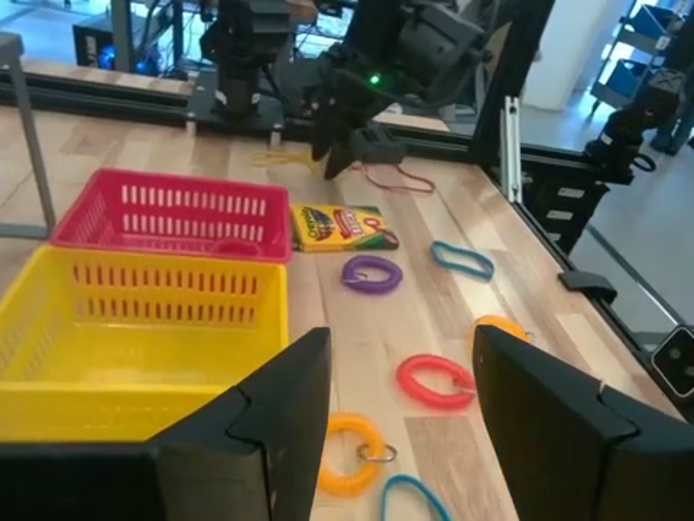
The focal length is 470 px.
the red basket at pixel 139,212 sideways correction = 8.0 inches left
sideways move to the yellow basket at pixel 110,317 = 7.3 inches left
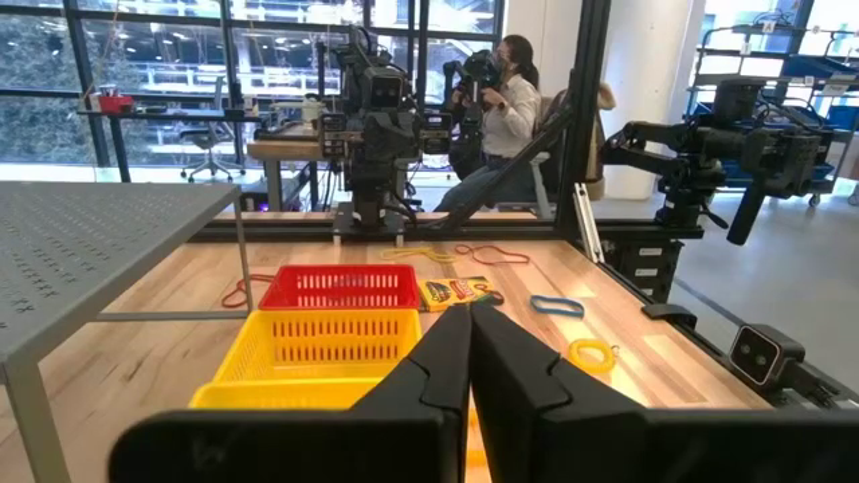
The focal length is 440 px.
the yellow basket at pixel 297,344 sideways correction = 5.4 inches left
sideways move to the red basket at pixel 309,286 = 6.1 inches left
